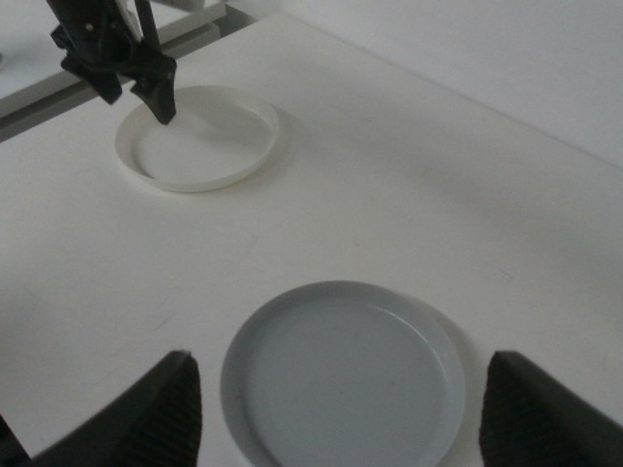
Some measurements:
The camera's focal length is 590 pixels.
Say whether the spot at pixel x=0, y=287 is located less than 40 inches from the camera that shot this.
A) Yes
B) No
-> A) Yes
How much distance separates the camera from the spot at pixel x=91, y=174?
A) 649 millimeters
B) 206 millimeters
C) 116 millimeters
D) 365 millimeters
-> A) 649 millimeters
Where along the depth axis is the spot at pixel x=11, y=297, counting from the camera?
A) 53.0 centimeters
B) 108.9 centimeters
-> A) 53.0 centimeters
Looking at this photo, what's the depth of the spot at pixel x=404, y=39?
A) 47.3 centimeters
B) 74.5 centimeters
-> B) 74.5 centimeters
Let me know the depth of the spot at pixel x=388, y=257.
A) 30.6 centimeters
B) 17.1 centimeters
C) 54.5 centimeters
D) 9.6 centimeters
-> C) 54.5 centimeters
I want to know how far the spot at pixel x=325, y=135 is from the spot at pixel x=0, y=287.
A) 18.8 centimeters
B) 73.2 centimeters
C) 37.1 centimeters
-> C) 37.1 centimeters
